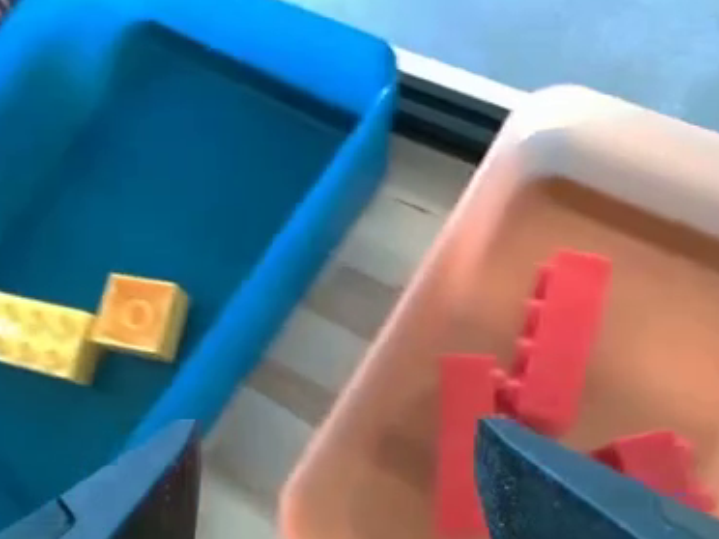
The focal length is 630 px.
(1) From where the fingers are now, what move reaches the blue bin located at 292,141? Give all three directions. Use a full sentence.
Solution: The move that takes the tool tip to the blue bin located at 292,141, in its own frame, is 0.6cm to the left, 3.7cm up and 23.4cm forward.
